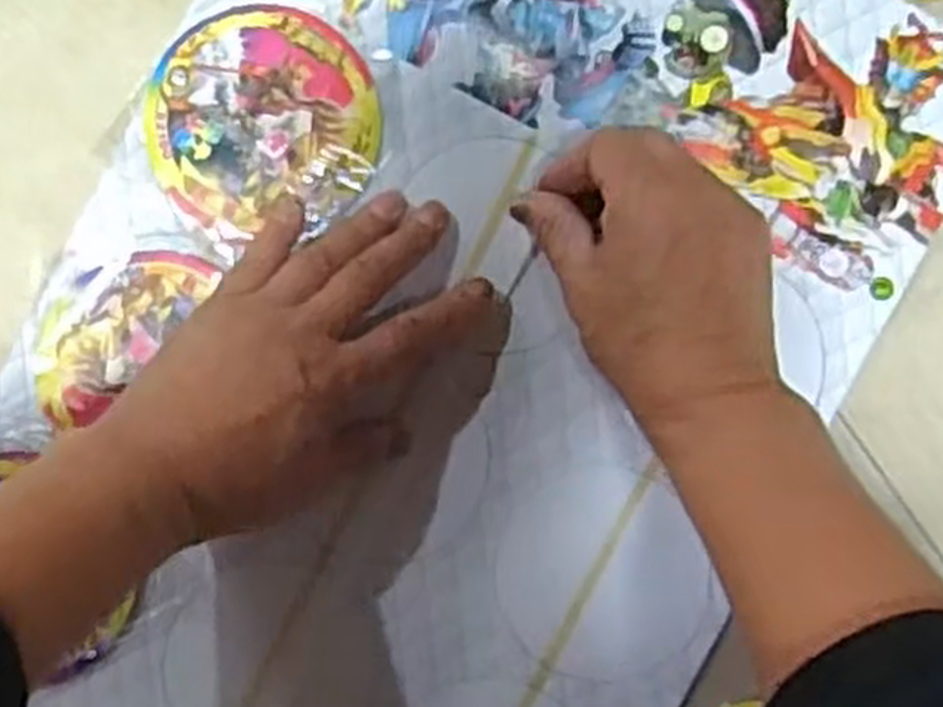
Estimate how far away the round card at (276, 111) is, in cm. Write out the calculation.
Edge pixels: (236, 7), (236, 249)
Actual span ~ 10.1 cm
Span in the image = 249 - 7 = 242 px
Focal length ~ 1110 px
Distance from the camera = focal length * actual span / span in the image = 1110 * 10.1 / 242 = 46.3 cm
